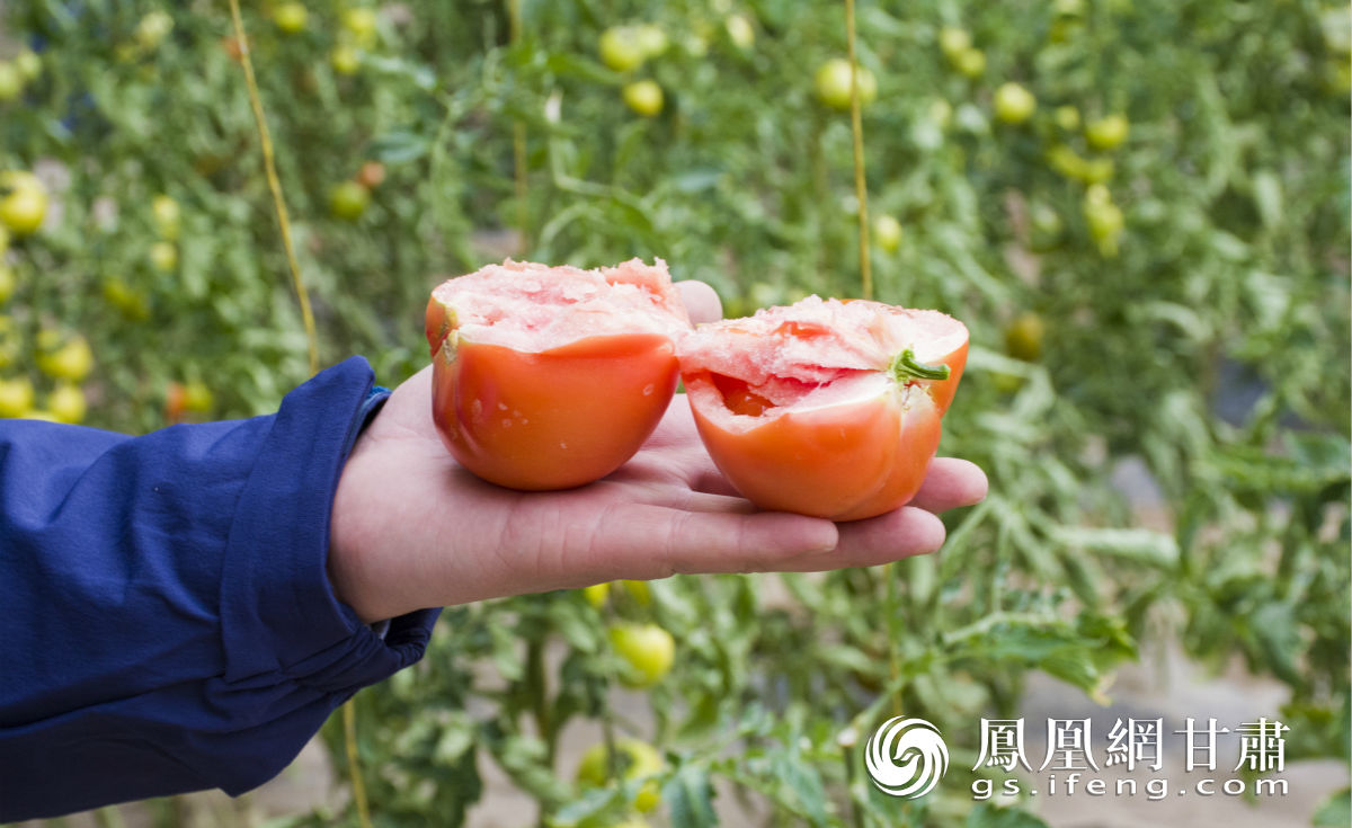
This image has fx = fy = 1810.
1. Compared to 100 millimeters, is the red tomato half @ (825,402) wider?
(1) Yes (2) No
2
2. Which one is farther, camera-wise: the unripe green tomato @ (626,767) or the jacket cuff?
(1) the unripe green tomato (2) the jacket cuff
1
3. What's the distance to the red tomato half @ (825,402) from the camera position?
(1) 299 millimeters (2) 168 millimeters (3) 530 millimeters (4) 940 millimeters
3
